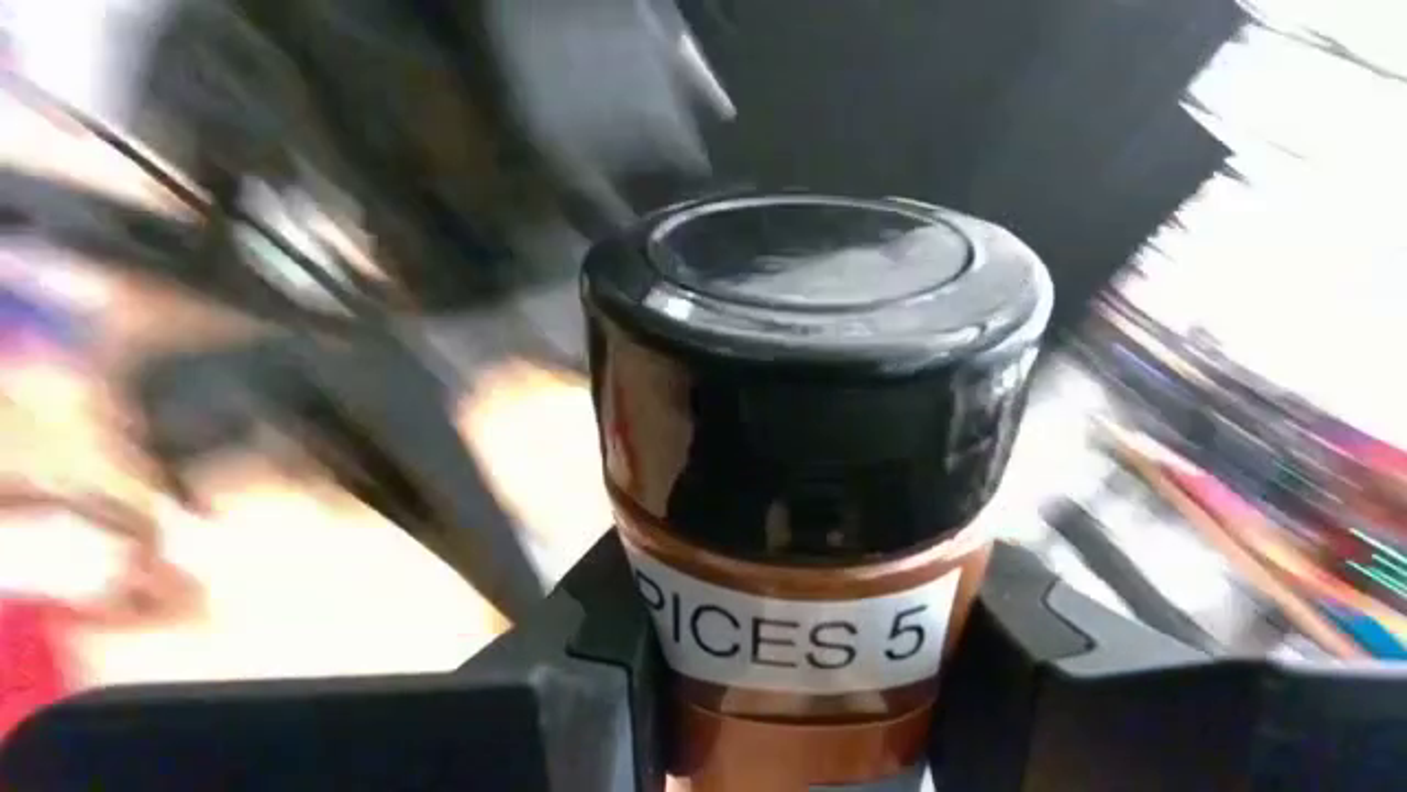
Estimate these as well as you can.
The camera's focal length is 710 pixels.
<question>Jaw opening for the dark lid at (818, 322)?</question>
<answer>1.4in.</answer>
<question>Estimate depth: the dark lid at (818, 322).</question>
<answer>2.2in.</answer>
